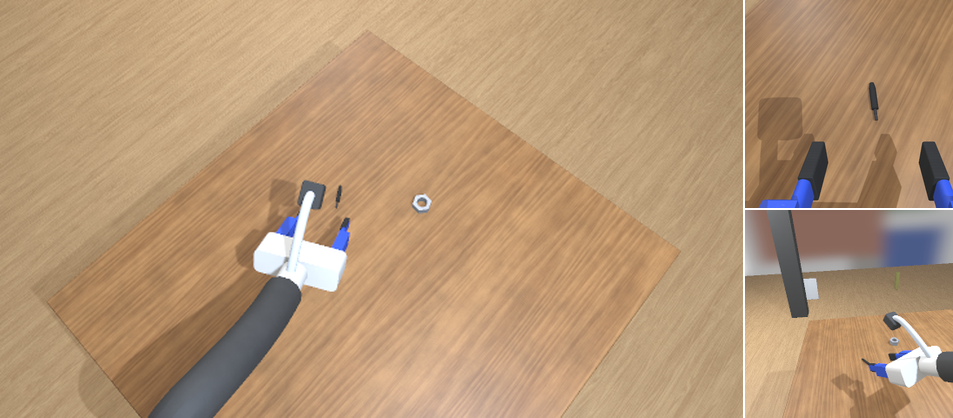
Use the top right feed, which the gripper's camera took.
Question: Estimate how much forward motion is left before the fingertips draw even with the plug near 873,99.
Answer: Roughly 8.6 cm.

